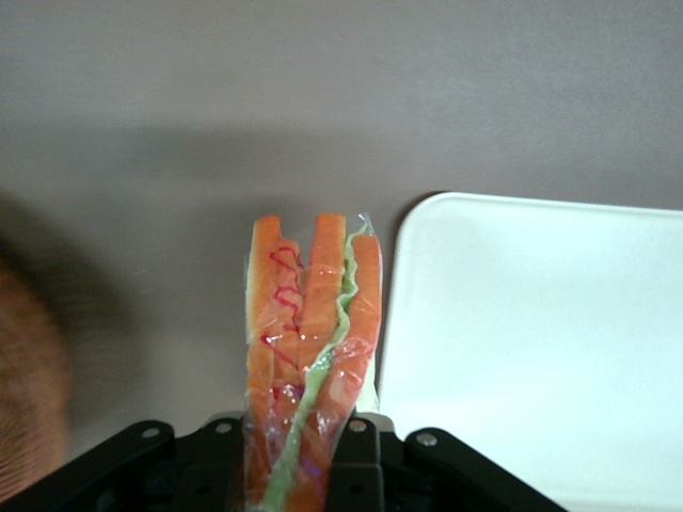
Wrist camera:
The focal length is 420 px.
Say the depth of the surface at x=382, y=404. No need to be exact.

approx. 32 centimeters

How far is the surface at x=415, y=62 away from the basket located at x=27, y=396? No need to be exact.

approx. 32 centimeters

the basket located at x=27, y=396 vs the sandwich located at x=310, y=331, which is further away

the basket

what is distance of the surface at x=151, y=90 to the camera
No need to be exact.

approx. 25 centimeters

